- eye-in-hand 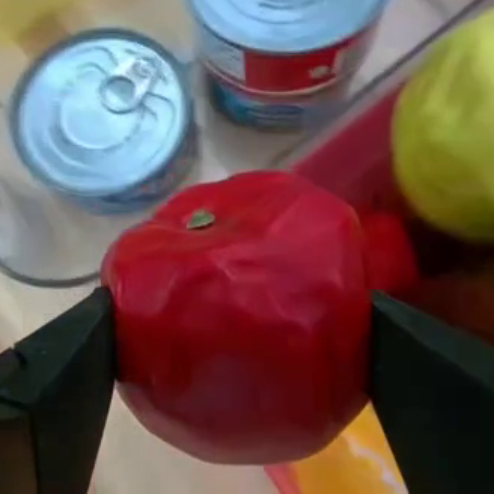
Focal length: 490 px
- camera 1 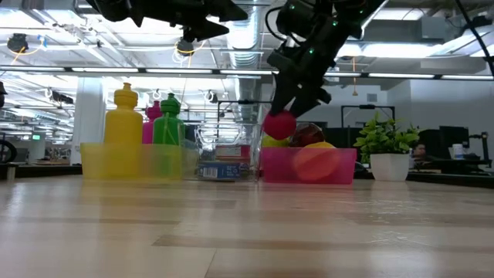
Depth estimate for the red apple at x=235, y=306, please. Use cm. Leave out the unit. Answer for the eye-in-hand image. 8.6
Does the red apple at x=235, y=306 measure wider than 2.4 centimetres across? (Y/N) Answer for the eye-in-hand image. Y
